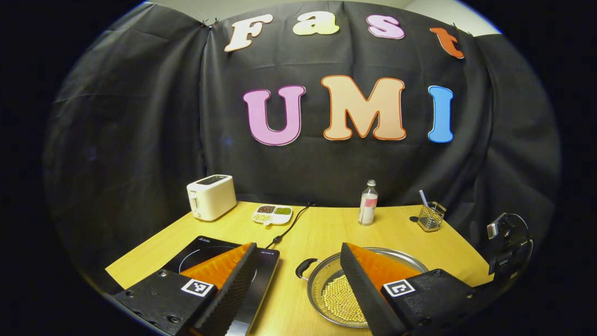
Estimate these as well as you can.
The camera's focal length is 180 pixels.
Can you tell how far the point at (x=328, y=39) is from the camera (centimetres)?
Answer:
58.1 cm
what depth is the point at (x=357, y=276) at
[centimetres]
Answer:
9.3 cm
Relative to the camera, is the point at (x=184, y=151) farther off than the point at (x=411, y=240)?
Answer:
yes
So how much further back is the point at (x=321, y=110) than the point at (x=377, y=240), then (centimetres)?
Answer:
20.1 cm
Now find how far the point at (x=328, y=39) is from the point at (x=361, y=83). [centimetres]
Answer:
29.5 cm
